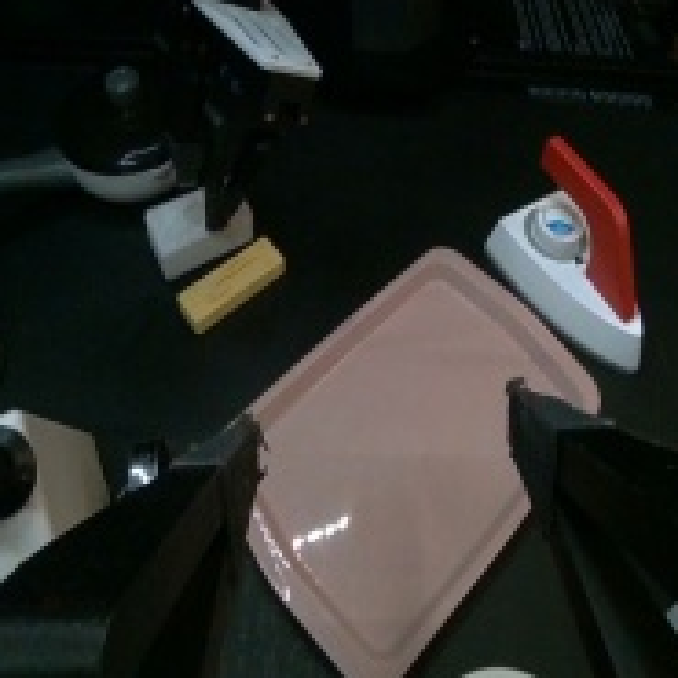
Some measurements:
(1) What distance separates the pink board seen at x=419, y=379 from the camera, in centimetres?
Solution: I'd say 38.7cm.
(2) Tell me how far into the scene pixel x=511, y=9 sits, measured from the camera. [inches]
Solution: It's 25.2in away.
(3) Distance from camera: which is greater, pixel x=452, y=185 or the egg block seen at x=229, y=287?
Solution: I think pixel x=452, y=185.
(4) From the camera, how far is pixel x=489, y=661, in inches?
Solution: Roughly 11.8in from the viewpoint.
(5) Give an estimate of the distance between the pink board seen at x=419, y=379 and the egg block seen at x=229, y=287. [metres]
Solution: I get 0.146m.
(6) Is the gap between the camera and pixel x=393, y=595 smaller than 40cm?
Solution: Yes.
